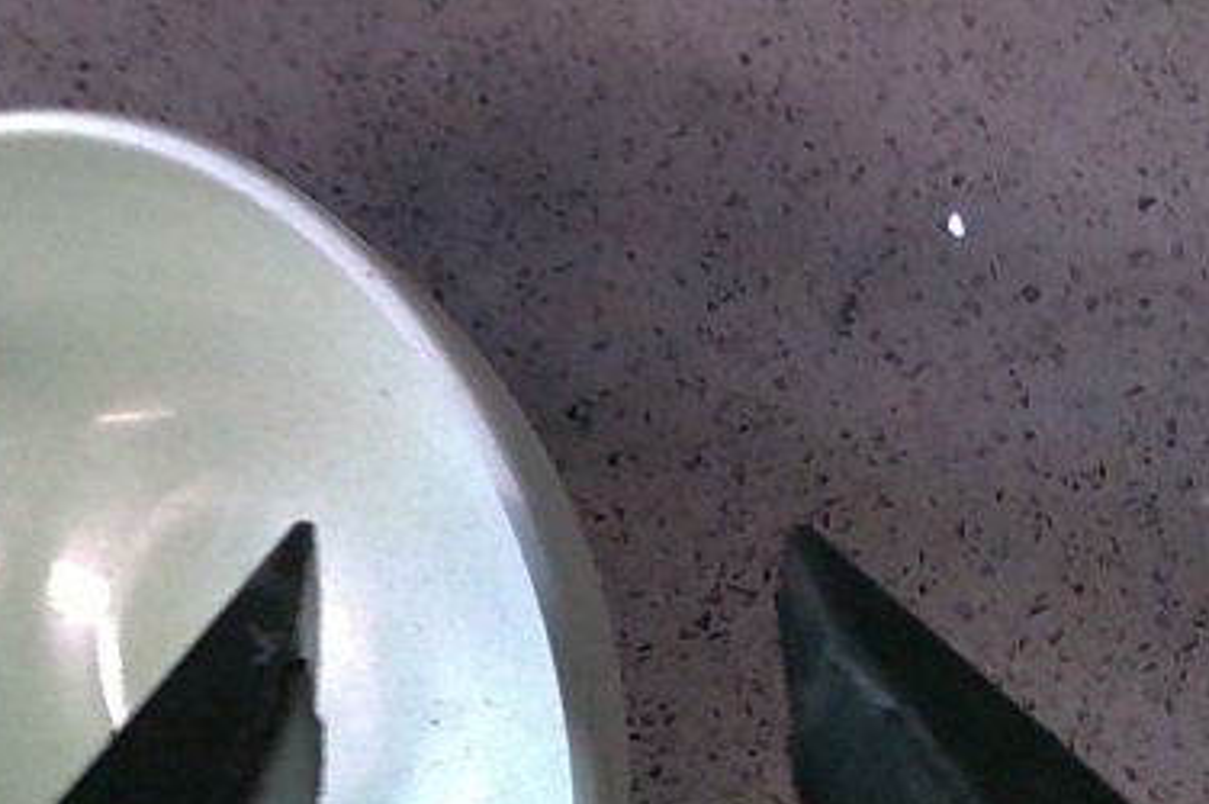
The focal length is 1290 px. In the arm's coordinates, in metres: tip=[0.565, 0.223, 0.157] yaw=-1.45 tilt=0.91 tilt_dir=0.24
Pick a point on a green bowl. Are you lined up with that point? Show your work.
Green bowl: at (1, 406)
Going straight down, the gripper lands at: (563, 659)
Error right in the image ≈ -0.077 m
Error up in the image ≈ 0.031 m
Image right, in the arm's axes = (cos(yaw), sin(yaw)) = (cos(-1.45), sin(-1.45)) = (0.121, -0.993)
Image up, in the arm's axes = (-sin(yaw), cos(yaw)) = (0.993, 0.121)
Move = error right · image right + error up · image up = -0.077 · (0.121, -0.993) + 0.031 · (0.993, 0.121) = (0.021, 0.080) m
Target = tip + move = (0.565, 0.223) + (0.021, 0.080) = (0.586, 0.303) m
Distance to move = √(0.021² + 0.080²) = 0.083 m
Lined up (within 0.02 m)? 0.083 ≥ 0.02, so no
